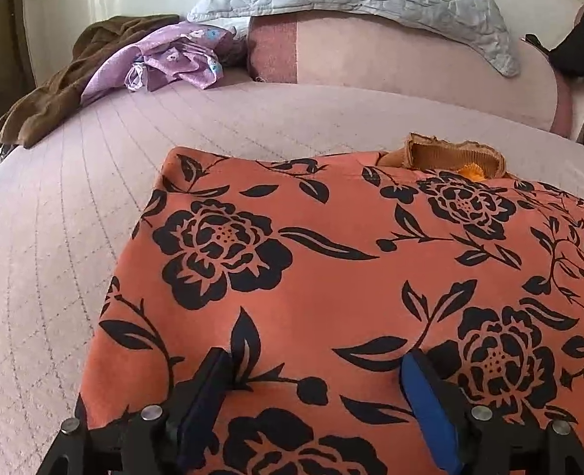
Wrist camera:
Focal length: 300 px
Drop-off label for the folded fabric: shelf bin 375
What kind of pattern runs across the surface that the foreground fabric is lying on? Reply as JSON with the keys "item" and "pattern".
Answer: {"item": "pale surface under the fabric", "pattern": "stitched lines"}
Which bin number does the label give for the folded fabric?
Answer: The label gives bin number 375 for the folded fabric.
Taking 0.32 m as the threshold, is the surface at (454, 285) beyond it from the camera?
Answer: No.
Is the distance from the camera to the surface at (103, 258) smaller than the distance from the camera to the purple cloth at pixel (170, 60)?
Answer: Yes.
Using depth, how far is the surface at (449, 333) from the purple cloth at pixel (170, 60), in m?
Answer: 0.540
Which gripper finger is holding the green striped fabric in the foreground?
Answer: The fabric in the foreground is not green and striped; it is reddish-orange with black flowers.
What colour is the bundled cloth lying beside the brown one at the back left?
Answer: Light purple
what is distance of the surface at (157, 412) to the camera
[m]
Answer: 0.067
